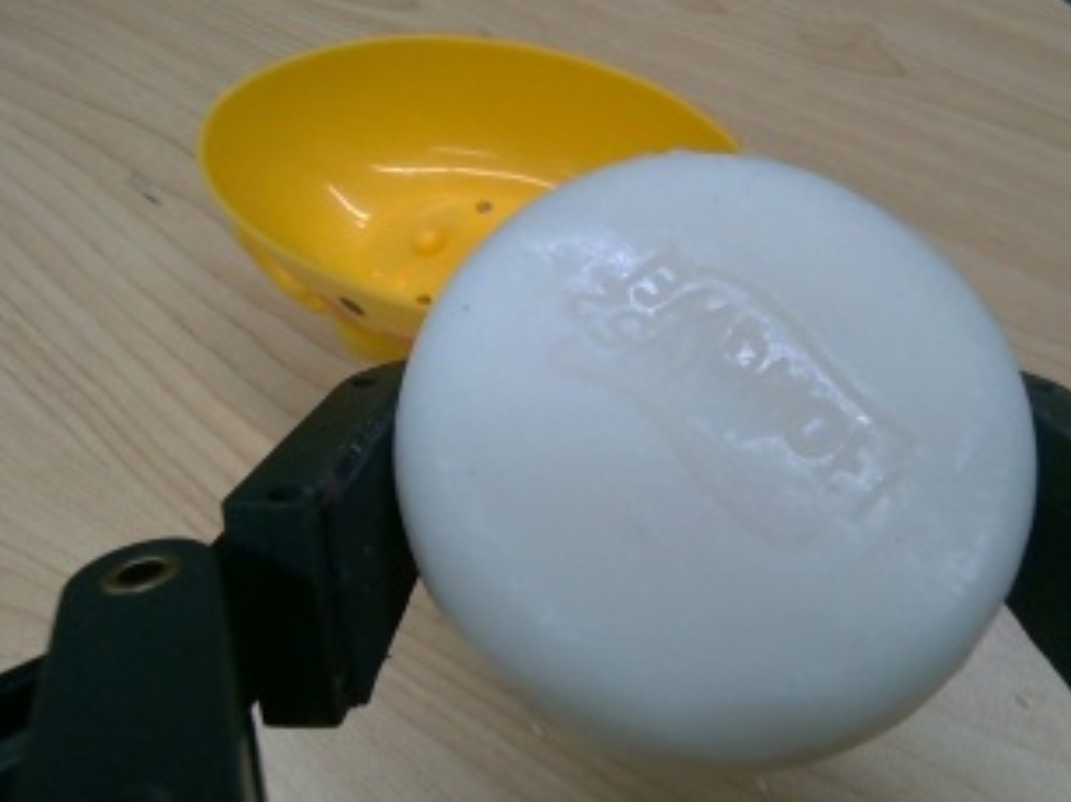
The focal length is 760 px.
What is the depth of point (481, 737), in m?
0.156
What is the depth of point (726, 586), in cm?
6.5
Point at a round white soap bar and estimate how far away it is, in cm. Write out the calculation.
Position in the image: (715, 418)
Edges: (493, 238), (941, 686)
Apparent size = sqrt((941 - 493)^2 + (686 - 238)^2) = 634 px
Actual size ≈ 6.0 cm
Distance from the camera = focal length * actual size / apparent size = 760 * 6.0 / 634 = 7.2 cm
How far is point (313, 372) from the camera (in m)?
0.200
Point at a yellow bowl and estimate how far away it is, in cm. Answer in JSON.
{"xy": [390, 141], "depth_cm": 18.9}
